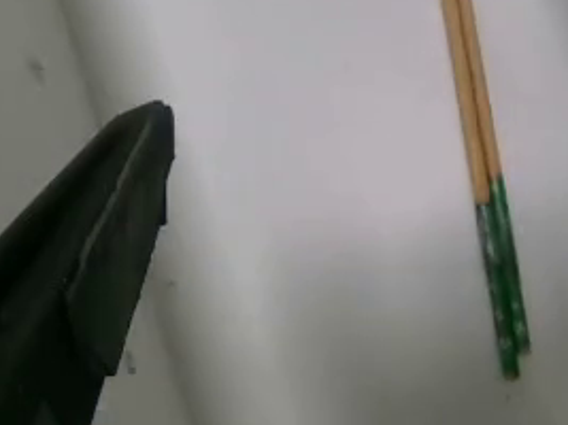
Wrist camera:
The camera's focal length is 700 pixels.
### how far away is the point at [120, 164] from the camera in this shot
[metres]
0.108 metres

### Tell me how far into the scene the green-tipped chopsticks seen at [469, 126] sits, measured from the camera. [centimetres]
29.7 centimetres

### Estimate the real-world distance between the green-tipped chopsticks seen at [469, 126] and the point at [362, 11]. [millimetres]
70 millimetres

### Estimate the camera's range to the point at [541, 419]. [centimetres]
28.4 centimetres

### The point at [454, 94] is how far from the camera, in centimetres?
30.1 centimetres

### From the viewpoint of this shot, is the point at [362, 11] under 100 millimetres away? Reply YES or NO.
NO

